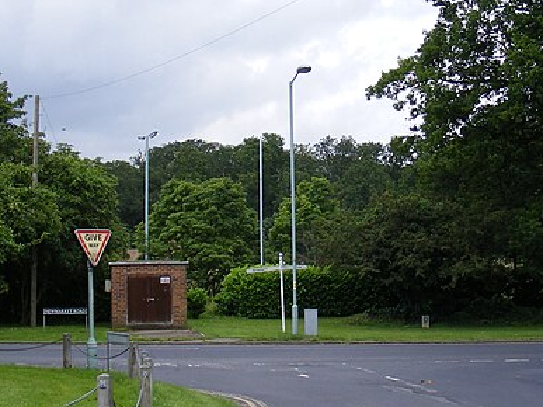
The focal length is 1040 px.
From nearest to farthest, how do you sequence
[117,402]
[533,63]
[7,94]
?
[117,402] < [533,63] < [7,94]

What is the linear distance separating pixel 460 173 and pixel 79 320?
19.9 meters

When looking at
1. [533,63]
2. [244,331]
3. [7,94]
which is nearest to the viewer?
[533,63]

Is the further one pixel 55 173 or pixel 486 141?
pixel 55 173

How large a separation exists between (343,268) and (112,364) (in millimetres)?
23019

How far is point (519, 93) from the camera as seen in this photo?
36246mm

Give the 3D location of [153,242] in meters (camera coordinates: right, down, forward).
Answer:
(-8.71, 2.84, 77.20)

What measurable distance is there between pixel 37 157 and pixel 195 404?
30.7m

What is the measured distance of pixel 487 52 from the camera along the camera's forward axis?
38.7 metres

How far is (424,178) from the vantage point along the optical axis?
1816 inches

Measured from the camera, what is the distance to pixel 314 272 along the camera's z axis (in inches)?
2150

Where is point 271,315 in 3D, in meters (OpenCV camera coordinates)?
(0.01, 5.80, 54.40)

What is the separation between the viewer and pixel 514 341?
37.6 meters

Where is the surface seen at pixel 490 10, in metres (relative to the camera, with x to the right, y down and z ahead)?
(8.16, -7.19, 38.43)

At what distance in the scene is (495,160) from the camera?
1573 inches

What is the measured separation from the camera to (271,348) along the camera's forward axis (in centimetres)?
3514

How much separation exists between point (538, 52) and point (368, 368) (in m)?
14.4

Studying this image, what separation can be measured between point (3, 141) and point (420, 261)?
2097 cm

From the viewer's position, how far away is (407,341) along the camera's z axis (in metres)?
37.4

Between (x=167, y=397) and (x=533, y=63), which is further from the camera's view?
(x=533, y=63)

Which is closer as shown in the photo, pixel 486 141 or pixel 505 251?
pixel 486 141

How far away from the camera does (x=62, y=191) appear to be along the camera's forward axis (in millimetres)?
49465

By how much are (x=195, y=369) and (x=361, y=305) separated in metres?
29.1
